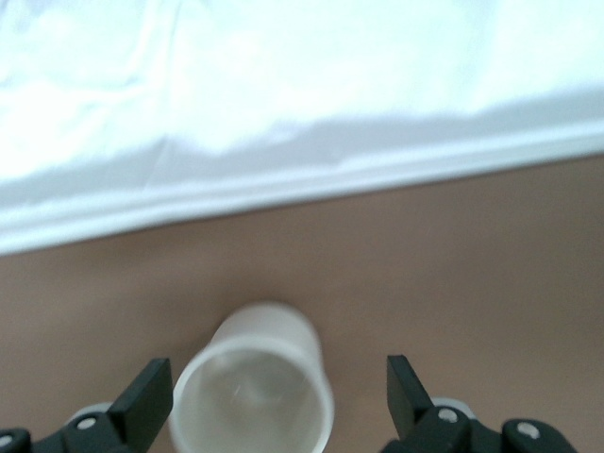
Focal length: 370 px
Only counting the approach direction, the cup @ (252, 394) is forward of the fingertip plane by 4.7 in.
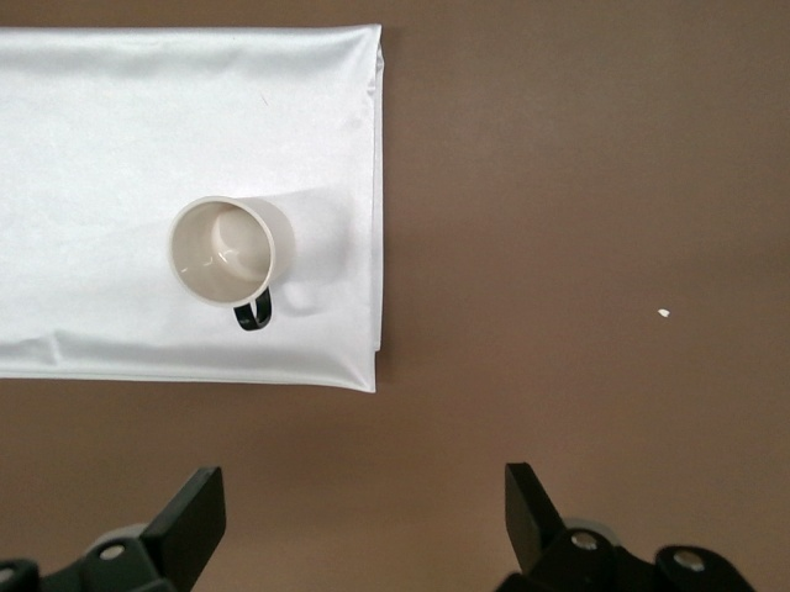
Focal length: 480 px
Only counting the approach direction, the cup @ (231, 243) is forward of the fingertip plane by 13.1 in.
